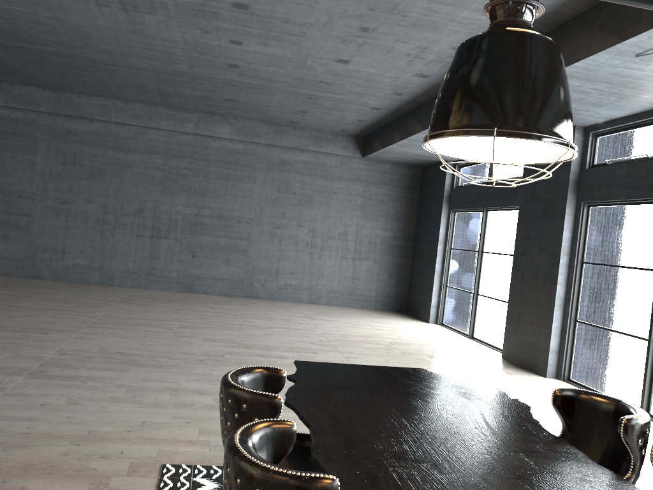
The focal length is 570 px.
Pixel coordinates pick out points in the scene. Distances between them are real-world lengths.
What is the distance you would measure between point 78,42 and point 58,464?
23.6ft

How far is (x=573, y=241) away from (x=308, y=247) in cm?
708

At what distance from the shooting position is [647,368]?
6.87 m

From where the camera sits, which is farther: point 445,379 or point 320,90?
point 320,90

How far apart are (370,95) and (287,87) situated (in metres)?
1.51

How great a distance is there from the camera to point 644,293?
23.5ft

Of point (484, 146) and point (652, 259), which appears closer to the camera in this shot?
point (484, 146)

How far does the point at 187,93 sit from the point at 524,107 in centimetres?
1051

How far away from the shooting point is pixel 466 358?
30.5 feet

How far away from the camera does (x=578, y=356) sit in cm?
827

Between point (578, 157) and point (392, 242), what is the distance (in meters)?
6.62

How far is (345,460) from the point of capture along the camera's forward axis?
210 cm

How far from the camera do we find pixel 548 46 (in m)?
2.16

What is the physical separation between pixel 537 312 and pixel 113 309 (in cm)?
725

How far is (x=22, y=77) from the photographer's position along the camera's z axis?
11913 millimetres

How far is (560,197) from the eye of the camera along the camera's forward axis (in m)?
8.66

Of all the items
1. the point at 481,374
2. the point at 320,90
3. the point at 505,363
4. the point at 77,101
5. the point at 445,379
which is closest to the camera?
the point at 445,379

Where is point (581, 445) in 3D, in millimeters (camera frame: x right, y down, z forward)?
(1294, 1042, 2865)

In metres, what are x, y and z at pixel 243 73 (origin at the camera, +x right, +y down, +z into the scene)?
(-1.42, -2.82, 9.64)

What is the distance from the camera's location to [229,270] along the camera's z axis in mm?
13872

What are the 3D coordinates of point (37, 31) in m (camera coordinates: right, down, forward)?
(-4.39, -3.16, 8.61)

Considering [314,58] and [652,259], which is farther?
[314,58]

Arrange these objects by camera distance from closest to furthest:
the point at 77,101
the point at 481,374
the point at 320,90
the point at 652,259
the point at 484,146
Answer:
the point at 484,146 < the point at 652,259 < the point at 481,374 < the point at 320,90 < the point at 77,101
